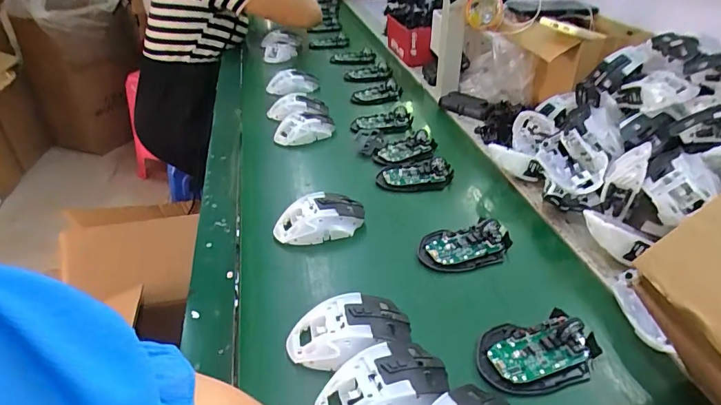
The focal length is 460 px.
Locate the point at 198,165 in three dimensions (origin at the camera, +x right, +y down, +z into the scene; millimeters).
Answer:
(-454, -104, 1284)

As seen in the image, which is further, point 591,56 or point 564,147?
point 591,56

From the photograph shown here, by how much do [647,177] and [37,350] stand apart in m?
0.580

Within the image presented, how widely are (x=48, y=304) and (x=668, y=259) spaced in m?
0.367

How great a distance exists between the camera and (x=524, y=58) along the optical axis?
0.803 m

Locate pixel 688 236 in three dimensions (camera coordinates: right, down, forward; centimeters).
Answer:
(21.5, 2.2, 30.0)

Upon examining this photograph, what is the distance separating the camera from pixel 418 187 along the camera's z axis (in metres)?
0.655

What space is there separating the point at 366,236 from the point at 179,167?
0.908m

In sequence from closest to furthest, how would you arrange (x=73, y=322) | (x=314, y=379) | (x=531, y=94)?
1. (x=73, y=322)
2. (x=314, y=379)
3. (x=531, y=94)

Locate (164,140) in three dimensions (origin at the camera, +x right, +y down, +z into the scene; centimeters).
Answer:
(-56.0, -17.8, 130.6)

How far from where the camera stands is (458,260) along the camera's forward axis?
20.90 inches

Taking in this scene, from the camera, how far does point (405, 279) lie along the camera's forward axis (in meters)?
0.524

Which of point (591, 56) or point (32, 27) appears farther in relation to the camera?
point (32, 27)

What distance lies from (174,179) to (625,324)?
1.174m

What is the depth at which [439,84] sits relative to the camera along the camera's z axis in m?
1.011

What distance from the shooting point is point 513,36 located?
2.636 feet

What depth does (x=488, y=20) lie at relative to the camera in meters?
0.838

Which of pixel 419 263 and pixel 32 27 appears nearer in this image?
pixel 419 263

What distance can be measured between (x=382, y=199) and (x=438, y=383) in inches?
11.37

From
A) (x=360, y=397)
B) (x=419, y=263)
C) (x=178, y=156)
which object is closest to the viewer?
(x=360, y=397)

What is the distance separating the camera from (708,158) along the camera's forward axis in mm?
509

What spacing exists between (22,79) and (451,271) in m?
2.135

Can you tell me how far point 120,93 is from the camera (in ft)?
6.098
